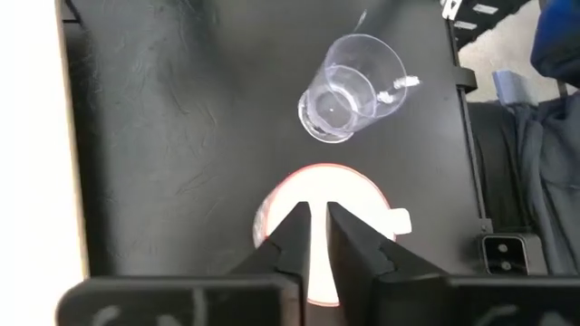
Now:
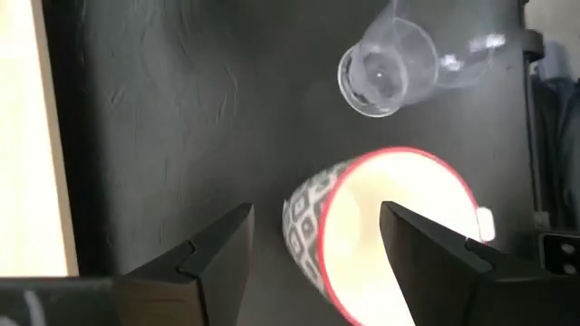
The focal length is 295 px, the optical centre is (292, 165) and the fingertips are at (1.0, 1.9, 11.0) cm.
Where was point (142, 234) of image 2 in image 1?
[140, 245]
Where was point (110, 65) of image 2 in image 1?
[115, 112]
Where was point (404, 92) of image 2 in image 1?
[353, 122]
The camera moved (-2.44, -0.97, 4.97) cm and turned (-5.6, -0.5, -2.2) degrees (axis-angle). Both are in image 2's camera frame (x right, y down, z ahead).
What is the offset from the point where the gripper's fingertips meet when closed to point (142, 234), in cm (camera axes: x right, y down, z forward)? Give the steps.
Same point in image 1: (140, 245)
Lens distortion: small
Corrected for the turn = (140, 245) rotated by (5.6, 0.5, 2.2) degrees = (144, 209)
Parallax in y = 209 − 234 = -25 px
Pixels from centre = 209 − 165 = 44 px
Depth = (focal length × move down − pixels from centre × move ahead) ÷ parallax = (295 × (-0.97) − 44 × 4.97) ÷ (-25) = (-286.15 − 218.68) ÷ (-25) = -504.83 ÷ (-25) = 20.2 cm
Right of the camera = (x − centre x) × depth ÷ focal length = (142 − 292) × 20.2 ÷ 295 = -10.3 cm
Down from the camera = (y − centre y) × depth ÷ focal length = (234 − 165) × 20.2 ÷ 295 = 4.7 cm
Offset = (right, down, depth) − fingertips = (-10.3, 4.7, 20.2) − (1.0, 1.9, 11.0) = (-11.3, 2.8, 9.2) cm
Would closing now pinch that exact spot? no
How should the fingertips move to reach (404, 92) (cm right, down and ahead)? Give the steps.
Same point in image 1: (353, 122)
Lens distortion: small
Corrected for the turn = (353, 122) rotated by (5.6, 0.5, 2.2) degrees = (359, 94)
Parallax in x = 359 − 404 = -45 px
Pixels from centre = 359 − 292 = 67 px
Depth = (focal length × move right − pixels from centre × move ahead) ÷ parallax = (295 × (-2.44) − 67 × 4.97) ÷ (-45) = (-719.8 − 332.99) ÷ (-45) = -1052.79 ÷ (-45) = 23.4 cm
Right of the camera = (x − centre x) × depth ÷ focal length = (404 − 292) × 23.4 ÷ 295 = 8.9 cm
Down from the camera = (y − centre y) × depth ÷ focal length = (92 − 165) × 23.4 ÷ 295 = -5.8 cm
Offset = (right, down, depth) − fingertips = (8.9, -5.8, 23.4) − (1.0, 1.9, 11.0) = (7.9, -7.7, 12.4) cm
Would closing now pinch that exact spot? no
